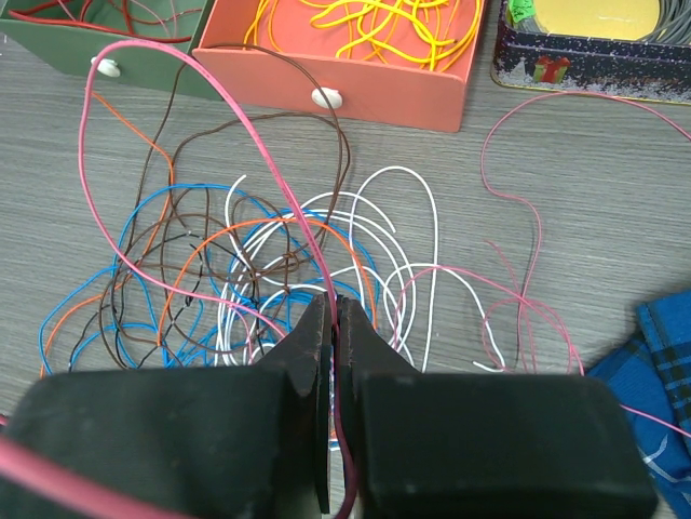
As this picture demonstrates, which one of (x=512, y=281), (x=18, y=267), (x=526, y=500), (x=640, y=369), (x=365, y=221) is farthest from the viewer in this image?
(x=18, y=267)

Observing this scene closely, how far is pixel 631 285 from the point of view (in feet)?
0.855

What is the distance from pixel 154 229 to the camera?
337 mm

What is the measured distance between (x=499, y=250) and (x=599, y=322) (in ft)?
0.245

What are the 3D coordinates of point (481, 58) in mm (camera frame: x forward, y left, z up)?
(309, -99, 147)

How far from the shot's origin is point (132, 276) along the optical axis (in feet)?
1.091

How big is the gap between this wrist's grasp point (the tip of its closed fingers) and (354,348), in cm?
5.4

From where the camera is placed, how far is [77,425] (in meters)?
0.031

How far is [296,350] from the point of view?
95mm

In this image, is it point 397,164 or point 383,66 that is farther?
point 397,164

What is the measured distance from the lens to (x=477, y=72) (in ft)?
1.010

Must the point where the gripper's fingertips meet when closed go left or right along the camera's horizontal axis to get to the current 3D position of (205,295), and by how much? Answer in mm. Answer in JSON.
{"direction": "left", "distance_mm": 96}

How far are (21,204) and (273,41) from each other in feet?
0.871

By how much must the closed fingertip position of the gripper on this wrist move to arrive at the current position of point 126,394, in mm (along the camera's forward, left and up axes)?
(-116, 15, 7)

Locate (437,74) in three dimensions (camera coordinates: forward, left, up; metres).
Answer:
(0.241, -0.052, 0.106)

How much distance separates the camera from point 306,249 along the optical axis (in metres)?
0.306

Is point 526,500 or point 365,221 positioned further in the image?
point 365,221

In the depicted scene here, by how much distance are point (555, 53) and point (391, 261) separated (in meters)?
0.164

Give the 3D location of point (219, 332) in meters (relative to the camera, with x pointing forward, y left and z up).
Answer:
(0.288, 0.087, -0.050)

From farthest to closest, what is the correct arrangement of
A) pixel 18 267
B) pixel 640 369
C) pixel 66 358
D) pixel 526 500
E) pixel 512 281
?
pixel 18 267, pixel 66 358, pixel 512 281, pixel 640 369, pixel 526 500

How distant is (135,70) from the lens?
13.38 inches

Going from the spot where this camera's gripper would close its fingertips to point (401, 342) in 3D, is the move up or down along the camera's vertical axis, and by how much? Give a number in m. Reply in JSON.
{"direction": "down", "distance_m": 0.037}

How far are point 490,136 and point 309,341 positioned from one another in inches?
9.76

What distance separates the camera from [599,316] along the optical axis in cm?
26.1

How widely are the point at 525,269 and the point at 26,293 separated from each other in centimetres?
39.6

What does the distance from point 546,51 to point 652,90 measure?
7.7 centimetres
